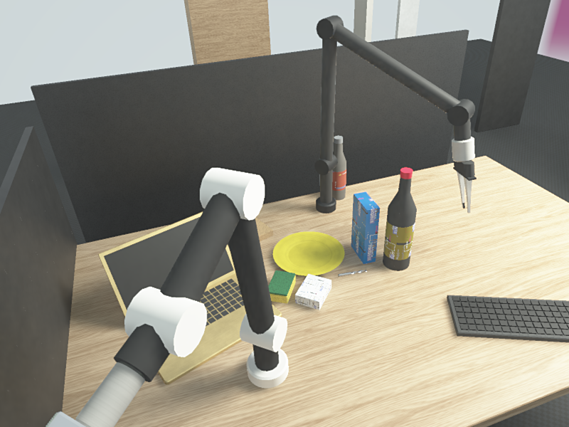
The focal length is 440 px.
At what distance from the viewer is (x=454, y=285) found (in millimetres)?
1196

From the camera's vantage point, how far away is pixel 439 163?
6.884 ft

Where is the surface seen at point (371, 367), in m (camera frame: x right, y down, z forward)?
(0.195, 0.344, 0.985)

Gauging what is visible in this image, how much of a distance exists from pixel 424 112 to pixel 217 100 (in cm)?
91.3

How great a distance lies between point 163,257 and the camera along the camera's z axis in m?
1.159

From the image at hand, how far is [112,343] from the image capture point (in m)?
1.079

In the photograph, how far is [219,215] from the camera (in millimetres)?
631

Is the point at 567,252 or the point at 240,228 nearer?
the point at 240,228

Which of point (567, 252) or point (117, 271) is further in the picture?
point (567, 252)

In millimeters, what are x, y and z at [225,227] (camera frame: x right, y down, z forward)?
(-85, 20, 629)

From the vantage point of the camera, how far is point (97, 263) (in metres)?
1.347

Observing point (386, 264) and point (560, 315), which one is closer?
point (560, 315)

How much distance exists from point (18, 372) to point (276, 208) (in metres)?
0.959

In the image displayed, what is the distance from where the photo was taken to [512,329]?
3.397 ft

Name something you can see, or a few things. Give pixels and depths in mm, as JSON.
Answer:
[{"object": "box", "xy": [313, 292], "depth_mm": 1154}, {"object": "plate", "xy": [309, 253], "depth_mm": 1334}, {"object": "keyboard", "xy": [510, 318], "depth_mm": 1065}]

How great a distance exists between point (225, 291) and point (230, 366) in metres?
0.238

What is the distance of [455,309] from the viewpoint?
1100 mm

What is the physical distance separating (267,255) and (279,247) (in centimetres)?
4.6
